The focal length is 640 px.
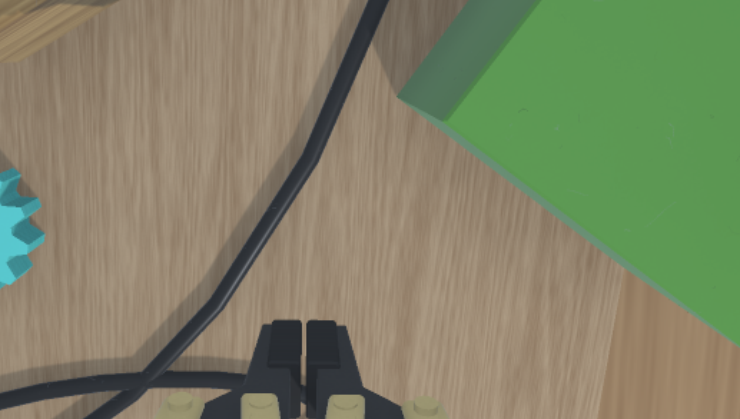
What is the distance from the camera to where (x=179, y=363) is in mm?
234

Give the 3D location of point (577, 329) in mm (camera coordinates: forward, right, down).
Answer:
(245, 76, 44)

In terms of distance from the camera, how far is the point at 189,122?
21.2 cm

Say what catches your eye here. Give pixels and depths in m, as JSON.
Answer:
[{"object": "box", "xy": [700, 77], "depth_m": 0.146}]

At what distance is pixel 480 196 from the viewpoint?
0.750ft

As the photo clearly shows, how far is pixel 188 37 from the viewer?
0.674ft

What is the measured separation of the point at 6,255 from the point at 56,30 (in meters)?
0.08

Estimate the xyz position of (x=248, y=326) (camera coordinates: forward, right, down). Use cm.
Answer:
(23.3, -4.5, 4.4)

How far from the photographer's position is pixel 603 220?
15.3 cm

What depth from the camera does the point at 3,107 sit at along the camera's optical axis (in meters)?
0.20

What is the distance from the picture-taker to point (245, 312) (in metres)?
0.23

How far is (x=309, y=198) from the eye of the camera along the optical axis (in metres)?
0.22
